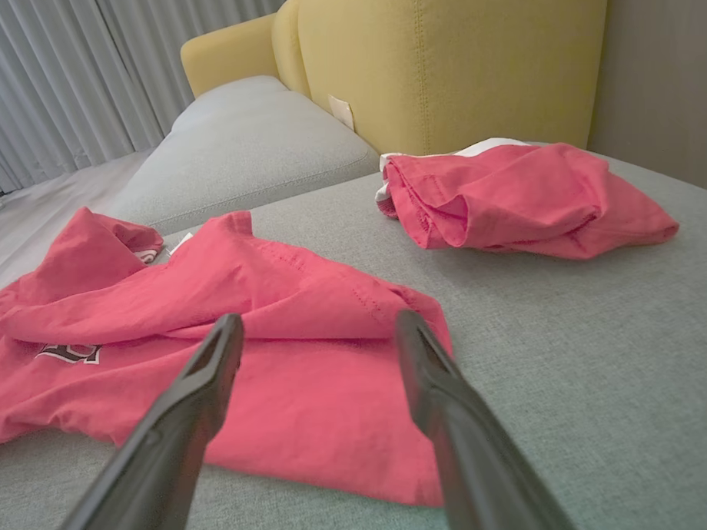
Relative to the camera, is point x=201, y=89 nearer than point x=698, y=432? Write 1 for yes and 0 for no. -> 0
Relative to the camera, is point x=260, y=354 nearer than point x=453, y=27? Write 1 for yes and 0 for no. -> 1
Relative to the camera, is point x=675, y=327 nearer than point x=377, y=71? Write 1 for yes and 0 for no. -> 1
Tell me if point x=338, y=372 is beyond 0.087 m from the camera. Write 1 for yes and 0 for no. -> 1
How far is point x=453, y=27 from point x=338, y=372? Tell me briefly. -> Going straight from point x=453, y=27 to point x=338, y=372 covers 0.523 m.
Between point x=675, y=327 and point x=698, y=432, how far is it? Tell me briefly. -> The real-world distance between point x=698, y=432 and point x=675, y=327 is approximately 0.061 m.
